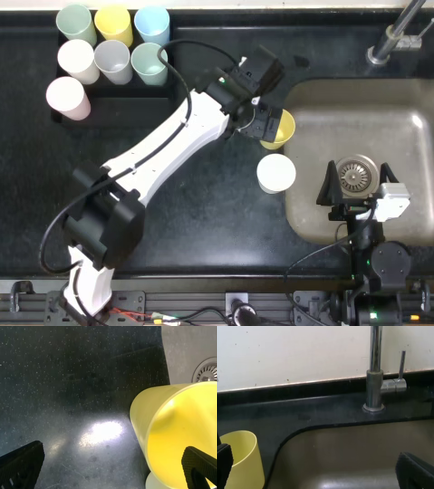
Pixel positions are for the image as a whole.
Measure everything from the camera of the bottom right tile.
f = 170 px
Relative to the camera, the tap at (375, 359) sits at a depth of 36 centimeters.
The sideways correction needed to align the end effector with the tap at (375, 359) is 11 centimeters to the right.
